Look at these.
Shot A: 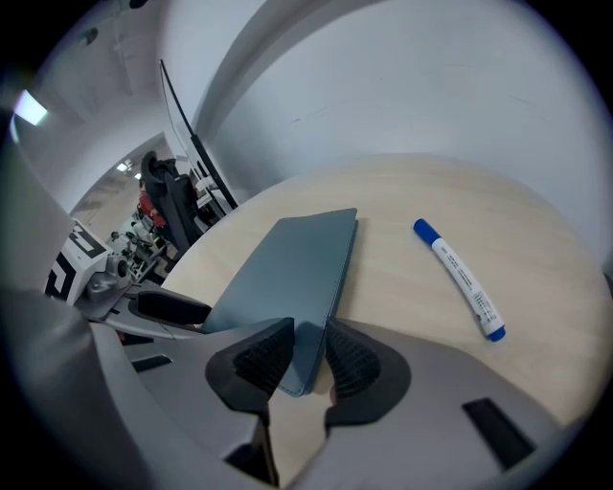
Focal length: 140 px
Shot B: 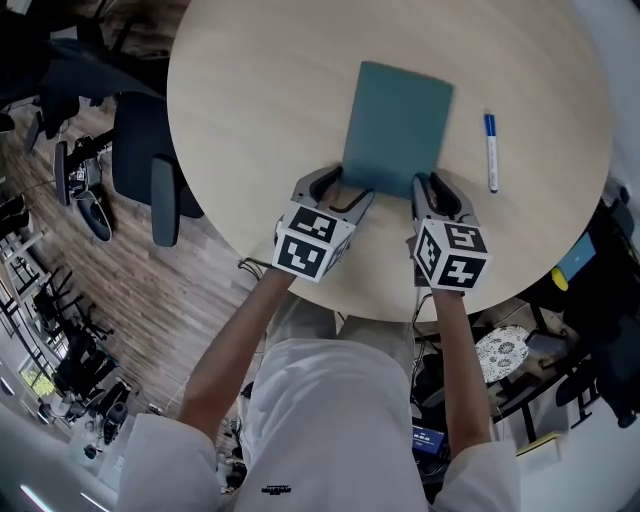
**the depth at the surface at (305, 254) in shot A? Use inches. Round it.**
6

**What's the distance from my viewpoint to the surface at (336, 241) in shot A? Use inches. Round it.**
6

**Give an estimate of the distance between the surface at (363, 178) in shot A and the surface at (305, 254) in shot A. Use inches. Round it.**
12

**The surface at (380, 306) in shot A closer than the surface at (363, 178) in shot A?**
yes

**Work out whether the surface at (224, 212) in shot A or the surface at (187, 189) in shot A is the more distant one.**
surface at (224, 212) in shot A

